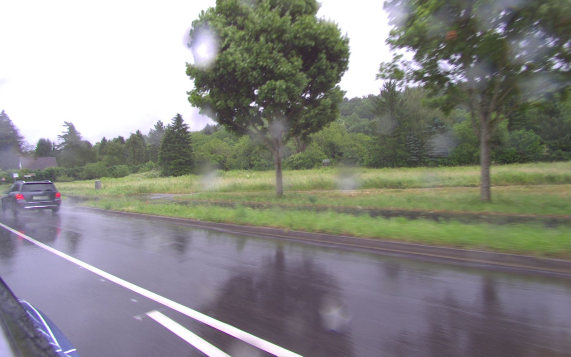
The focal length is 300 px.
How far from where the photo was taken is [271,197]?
16.6 m

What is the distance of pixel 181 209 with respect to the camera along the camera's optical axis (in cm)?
1311

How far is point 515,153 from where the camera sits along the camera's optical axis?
47.6 meters

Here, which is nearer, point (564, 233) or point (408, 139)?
point (564, 233)

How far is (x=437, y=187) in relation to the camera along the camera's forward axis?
1795cm

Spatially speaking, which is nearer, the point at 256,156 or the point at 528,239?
the point at 528,239

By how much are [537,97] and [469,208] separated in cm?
442

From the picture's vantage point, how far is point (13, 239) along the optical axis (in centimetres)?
804

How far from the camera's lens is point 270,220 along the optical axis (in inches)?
348

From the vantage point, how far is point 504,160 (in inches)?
1936

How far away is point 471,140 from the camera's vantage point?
50882mm

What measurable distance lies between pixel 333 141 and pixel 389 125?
48.5 feet

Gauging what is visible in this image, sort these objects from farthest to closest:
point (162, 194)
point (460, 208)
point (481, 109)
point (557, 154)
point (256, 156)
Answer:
1. point (256, 156)
2. point (557, 154)
3. point (162, 194)
4. point (481, 109)
5. point (460, 208)

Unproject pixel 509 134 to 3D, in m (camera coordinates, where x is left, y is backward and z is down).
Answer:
(-37.36, -48.51, -6.77)

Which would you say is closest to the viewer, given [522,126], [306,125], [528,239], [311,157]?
[528,239]

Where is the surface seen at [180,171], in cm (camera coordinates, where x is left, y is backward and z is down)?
(2706, -7978, -153)

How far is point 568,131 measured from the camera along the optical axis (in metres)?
46.4

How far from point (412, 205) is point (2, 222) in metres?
16.7

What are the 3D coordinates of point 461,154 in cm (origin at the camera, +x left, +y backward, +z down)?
(-3122, -5136, -386)

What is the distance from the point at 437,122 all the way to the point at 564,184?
37.8m

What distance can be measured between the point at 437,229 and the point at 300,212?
3933 millimetres

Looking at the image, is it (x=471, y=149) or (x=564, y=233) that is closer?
(x=564, y=233)

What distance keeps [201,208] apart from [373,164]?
169ft
